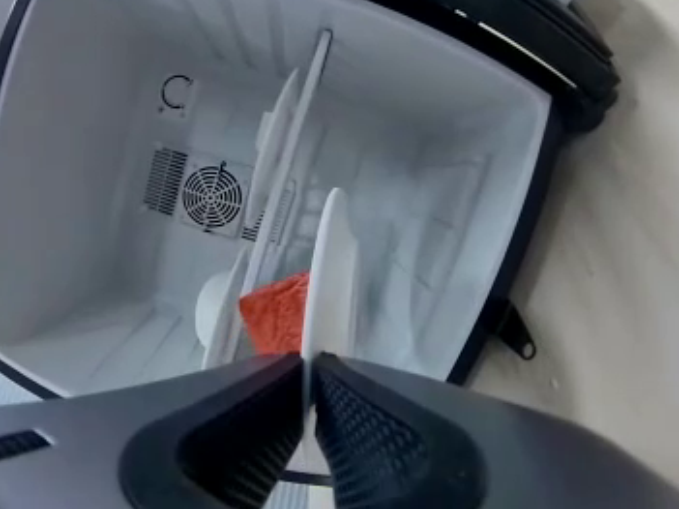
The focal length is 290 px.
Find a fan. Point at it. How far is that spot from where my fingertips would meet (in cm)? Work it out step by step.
Where the fingertips would meet: at (299, 353), depth ≈ 10.7 cm
Fan: at (211, 194), depth ≈ 37.2 cm
Forward = object depth − fingertip depth = 37.2 − 10.7 = 26.5 cm
Right of the fingertips ≈ -13.2 cm
Down from the fingertips ≈ -8.2 cm
Straight-line distance = √(forward² + right² + down²) = √(26.5² + (-13.2)² + (-8.2)²) = 30.7 cm
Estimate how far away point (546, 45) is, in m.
0.147
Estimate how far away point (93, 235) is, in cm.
33.0
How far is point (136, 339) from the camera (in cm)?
30.6
